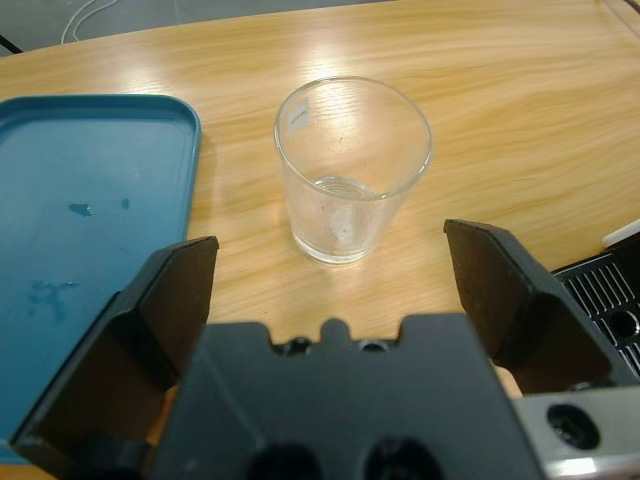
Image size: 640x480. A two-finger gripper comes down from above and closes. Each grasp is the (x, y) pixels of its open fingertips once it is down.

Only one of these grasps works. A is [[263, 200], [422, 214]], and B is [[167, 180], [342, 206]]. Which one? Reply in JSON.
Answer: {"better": "A", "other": "slips"}

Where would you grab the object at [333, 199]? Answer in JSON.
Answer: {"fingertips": [[263, 156], [427, 191]]}

